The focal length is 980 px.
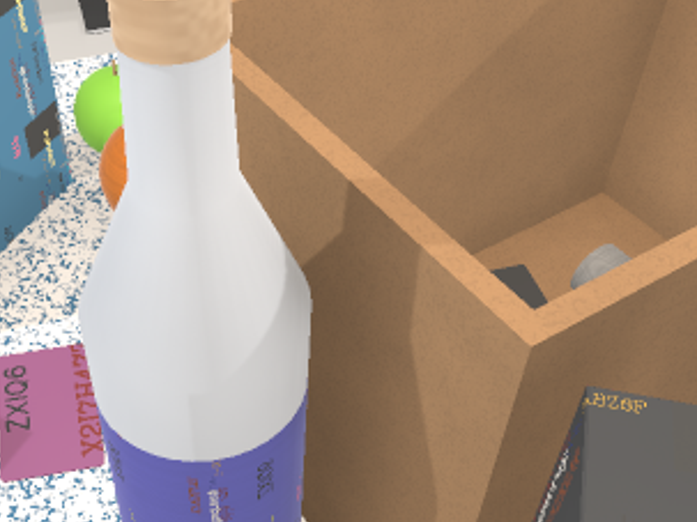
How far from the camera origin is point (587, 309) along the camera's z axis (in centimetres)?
27.5

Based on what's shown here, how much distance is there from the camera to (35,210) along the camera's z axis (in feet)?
1.999

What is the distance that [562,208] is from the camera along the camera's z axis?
0.635 m

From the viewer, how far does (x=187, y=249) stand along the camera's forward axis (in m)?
0.272

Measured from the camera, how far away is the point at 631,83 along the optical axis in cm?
59.4
